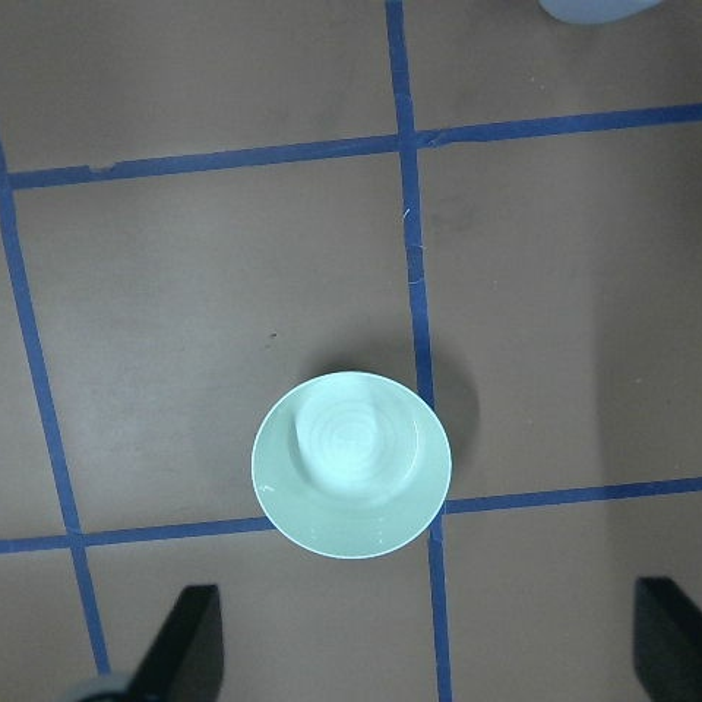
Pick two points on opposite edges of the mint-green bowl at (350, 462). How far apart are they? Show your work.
Actual size ~ 12.1 cm
Opposite edges: (250, 465), (452, 465)
Size in pixels = 452 - 250 = 202 px
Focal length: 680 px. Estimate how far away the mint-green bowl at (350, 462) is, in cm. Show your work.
Depth = focal length * actual size / size in pixels = 680 * 12.1 / 202 = 40.7 cm
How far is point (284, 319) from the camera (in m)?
0.428
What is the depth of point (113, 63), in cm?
39.2
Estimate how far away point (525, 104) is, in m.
0.399
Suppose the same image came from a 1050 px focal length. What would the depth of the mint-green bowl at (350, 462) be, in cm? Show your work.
Depth = focal length * actual size / size in pixels = 1050 * 12.1 / 202 = 62.9 cm
